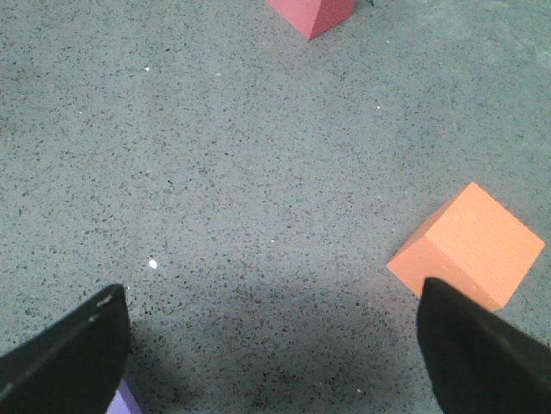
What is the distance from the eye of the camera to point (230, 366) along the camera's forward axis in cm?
26.5

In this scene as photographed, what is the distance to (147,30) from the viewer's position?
37.6cm

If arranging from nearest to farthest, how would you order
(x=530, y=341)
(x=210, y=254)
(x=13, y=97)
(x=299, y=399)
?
(x=530, y=341)
(x=299, y=399)
(x=210, y=254)
(x=13, y=97)

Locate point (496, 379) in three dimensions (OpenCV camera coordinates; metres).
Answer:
(0.042, 0.035, 0.081)

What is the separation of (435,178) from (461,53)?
0.541 ft

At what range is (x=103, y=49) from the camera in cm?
35.7

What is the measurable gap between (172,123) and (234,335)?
0.169 meters

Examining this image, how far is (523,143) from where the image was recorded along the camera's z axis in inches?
15.64

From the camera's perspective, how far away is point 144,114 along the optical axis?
336 mm

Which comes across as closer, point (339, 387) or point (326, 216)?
point (339, 387)

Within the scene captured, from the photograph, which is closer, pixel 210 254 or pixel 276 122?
pixel 210 254

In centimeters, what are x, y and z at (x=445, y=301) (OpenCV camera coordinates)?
(4.1, 2.5, 10.0)

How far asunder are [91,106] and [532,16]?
48.9 centimetres

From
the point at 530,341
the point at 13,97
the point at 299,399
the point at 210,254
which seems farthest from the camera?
the point at 13,97

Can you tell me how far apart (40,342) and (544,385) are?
90 mm

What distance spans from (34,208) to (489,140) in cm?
37.8

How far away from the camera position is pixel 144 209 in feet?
0.985

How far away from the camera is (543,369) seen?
7.3cm

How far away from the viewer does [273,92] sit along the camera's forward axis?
0.370 meters

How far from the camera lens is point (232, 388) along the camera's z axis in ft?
0.851

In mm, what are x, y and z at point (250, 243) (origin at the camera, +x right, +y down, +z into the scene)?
(-16, 33, 303)

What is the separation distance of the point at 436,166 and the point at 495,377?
30.7cm

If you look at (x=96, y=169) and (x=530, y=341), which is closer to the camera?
(x=530, y=341)
